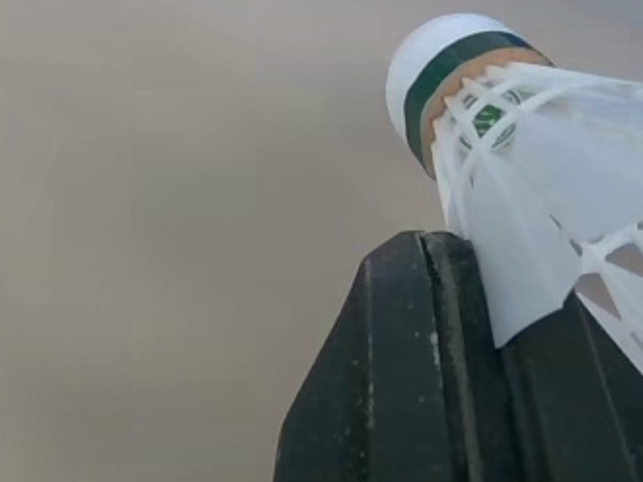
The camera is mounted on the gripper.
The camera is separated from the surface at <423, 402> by 6.2 cm.
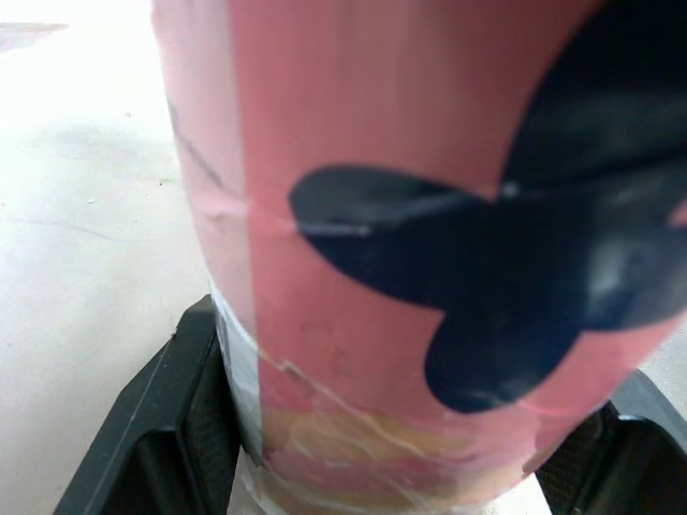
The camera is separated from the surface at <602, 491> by 6.4 cm.
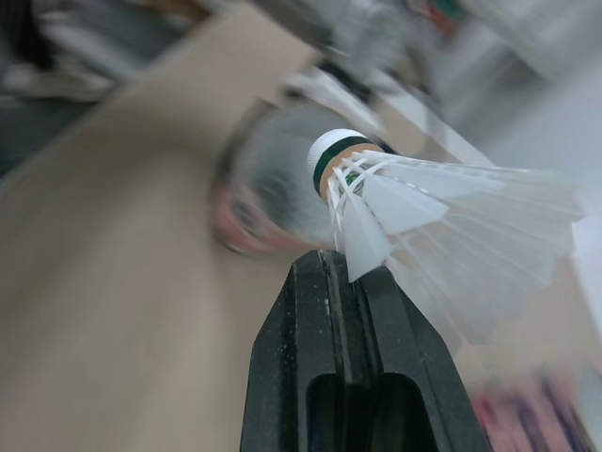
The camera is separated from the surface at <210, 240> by 27.7 cm.
